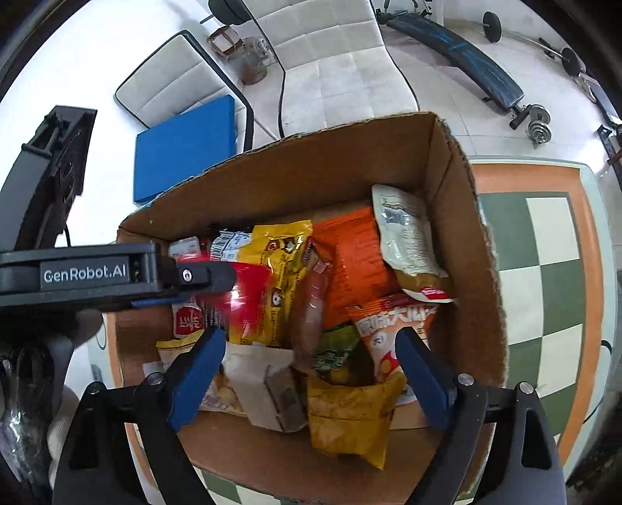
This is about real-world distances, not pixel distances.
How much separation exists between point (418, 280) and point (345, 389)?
0.303ft

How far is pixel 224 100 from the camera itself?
0.612 metres

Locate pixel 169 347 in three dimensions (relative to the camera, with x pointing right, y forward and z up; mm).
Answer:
(-169, 229, -98)

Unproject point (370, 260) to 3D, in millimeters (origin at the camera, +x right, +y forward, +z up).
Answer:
(42, 180, 2)

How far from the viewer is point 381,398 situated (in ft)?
0.443

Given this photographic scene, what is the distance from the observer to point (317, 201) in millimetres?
218

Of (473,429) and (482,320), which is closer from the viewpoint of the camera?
(473,429)

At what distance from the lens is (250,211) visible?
225mm

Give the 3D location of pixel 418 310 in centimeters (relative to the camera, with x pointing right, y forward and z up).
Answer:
(7.7, 16.5, -3.6)

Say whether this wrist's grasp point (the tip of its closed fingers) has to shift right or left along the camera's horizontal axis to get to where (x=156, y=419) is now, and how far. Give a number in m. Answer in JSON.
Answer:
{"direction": "left", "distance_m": 0.049}

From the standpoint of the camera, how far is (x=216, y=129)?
2.004 feet

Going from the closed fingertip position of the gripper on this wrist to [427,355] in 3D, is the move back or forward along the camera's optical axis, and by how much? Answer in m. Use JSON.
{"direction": "back", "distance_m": 0.043}

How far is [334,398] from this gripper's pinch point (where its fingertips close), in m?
0.063

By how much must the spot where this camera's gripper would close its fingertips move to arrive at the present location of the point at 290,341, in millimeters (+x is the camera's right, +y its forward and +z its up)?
(-23, 76, -34)

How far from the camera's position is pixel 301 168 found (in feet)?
0.535

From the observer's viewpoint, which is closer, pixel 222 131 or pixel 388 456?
pixel 388 456

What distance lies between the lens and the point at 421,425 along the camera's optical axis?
0.178 metres

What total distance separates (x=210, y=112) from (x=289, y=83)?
28.3 centimetres

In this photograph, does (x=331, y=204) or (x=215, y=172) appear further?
(x=331, y=204)

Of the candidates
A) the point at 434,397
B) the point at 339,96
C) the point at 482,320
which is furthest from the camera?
the point at 339,96

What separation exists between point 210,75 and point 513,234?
2.854 ft

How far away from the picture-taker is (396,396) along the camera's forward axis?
0.464 ft

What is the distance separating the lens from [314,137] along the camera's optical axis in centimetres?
13.3

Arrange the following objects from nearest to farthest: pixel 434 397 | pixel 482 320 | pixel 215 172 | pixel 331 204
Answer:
pixel 434 397 < pixel 482 320 < pixel 215 172 < pixel 331 204

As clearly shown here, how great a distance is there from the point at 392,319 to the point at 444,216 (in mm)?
86

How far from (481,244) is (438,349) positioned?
0.370ft

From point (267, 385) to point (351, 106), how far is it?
66.2 centimetres
